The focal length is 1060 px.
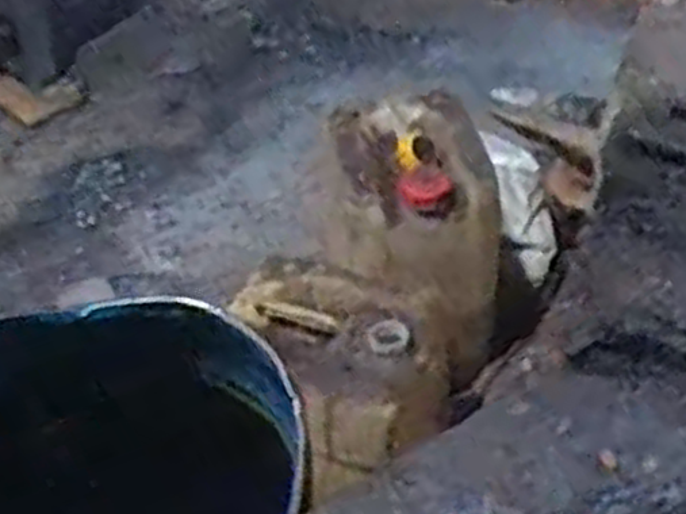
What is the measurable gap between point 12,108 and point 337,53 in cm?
71.3

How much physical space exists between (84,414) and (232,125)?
1.172 metres

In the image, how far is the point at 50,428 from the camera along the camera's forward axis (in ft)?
3.393

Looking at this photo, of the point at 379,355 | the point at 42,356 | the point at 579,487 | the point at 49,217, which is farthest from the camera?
the point at 49,217

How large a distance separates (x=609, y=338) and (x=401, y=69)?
5.199ft

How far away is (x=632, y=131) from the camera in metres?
0.861

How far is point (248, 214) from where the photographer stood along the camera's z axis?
196.0cm

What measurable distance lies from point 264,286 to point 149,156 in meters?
0.720

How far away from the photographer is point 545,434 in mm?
846

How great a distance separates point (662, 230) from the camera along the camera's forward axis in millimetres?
850

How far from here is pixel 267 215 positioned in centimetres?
196.3

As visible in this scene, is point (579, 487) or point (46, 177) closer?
point (579, 487)

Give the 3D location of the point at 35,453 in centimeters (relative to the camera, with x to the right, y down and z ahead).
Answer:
(-30.7, 19.7, 104.2)

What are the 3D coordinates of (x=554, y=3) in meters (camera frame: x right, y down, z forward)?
(0.458, -0.554, 2.375)

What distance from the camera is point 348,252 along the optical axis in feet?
4.555

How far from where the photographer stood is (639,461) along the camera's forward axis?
0.820m

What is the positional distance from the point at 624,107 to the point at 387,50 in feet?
4.965

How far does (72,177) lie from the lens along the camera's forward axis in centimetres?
196.5

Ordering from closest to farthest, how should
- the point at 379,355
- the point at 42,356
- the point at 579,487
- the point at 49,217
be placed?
the point at 579,487
the point at 42,356
the point at 379,355
the point at 49,217

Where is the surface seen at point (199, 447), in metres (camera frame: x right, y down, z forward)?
(-0.147, 0.194, 1.077)

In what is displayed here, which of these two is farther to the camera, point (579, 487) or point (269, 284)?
point (269, 284)

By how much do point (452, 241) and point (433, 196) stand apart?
6.3 cm
